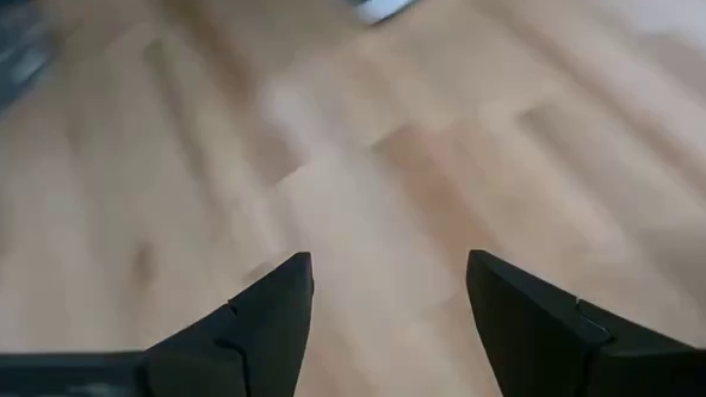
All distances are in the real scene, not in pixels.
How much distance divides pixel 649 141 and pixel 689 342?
0.388 feet

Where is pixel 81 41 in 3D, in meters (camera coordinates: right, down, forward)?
(-0.298, -0.173, 0.426)

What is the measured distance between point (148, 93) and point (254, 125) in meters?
0.13

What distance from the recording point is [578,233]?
0.759ft

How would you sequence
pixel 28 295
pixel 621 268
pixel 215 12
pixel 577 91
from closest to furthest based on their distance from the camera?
pixel 621 268 < pixel 577 91 < pixel 28 295 < pixel 215 12

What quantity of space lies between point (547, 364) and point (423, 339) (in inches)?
6.94

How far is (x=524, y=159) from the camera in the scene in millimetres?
254

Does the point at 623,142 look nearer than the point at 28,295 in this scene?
Yes

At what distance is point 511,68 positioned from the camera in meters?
0.28

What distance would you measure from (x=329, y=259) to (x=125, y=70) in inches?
11.74

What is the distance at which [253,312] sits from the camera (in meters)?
0.07

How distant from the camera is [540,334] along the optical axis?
70mm

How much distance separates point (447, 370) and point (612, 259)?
0.12 m

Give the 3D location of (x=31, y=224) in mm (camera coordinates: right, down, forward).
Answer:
(-293, 24, 354)

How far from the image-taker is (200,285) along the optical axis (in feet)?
0.94

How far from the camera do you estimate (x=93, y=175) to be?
1.161ft

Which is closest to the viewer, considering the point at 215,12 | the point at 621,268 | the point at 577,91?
the point at 621,268

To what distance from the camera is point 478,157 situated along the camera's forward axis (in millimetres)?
263

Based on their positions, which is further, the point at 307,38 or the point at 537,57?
the point at 307,38

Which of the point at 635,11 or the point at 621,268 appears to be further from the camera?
the point at 635,11

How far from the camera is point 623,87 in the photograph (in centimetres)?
25.1

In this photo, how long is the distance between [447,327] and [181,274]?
19.8 cm

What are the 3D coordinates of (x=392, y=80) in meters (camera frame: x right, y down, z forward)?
(0.031, -0.092, 0.301)
